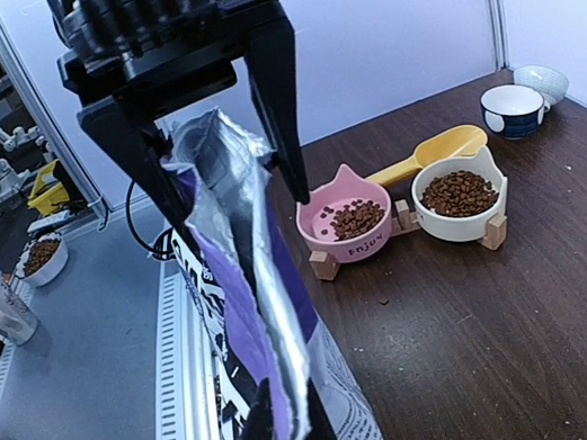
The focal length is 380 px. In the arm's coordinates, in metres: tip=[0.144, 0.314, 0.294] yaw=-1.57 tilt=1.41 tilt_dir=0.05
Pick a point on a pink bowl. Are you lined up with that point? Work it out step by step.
Pink bowl: at (357, 217)
Spot straight below the gripper: below the image
Offset right in the image ≈ 0.027 m
Offset up in the image ≈ 0.352 m
Image right, in the arm's axes = (cos(yaw), sin(yaw)) = (cos(-1.57), sin(-1.57)) = (0.001, -1.000)
Image up, in the arm's axes = (-sin(yaw), cos(yaw)) = (1.000, 0.001)
Move = offset right × image right + offset up × image up = 0.027 × (0.001, -1.000) + 0.352 × (1.000, 0.001) = (0.352, -0.027) m
Target = tip + move = (0.144, 0.314) + (0.352, -0.027) = (0.496, 0.287) m
Distance to move = √(0.352² + (-0.027)²) = 0.353 m
Lined up (within 0.02 m)? 0.353 ≥ 0.02, so no
